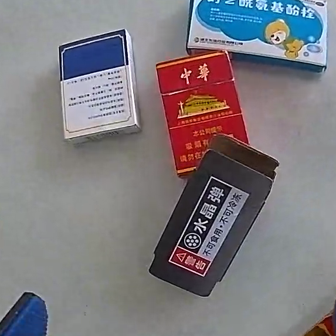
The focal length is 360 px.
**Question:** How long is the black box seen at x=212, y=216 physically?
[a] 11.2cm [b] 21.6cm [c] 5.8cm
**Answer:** [a]

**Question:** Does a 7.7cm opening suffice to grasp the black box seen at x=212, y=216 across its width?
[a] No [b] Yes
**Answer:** [b]

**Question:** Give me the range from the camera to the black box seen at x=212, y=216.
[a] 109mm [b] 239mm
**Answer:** [b]

